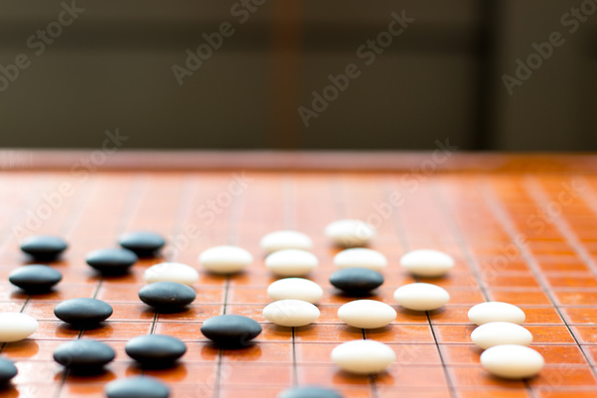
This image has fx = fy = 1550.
How far is the white go stone at (x=500, y=334) from where the picture was taken? Answer: About 567 millimeters
Tell me how far into the scene the spot at pixel (x=147, y=391) sits, measured from the camera. Answer: About 515 millimeters
I'd like to know the distance between the spot at pixel (x=268, y=377) and the white go stone at (x=500, y=334). Answer: About 88 millimeters
Camera distance of the spot at pixel (x=527, y=170)? Answer: About 817 millimeters
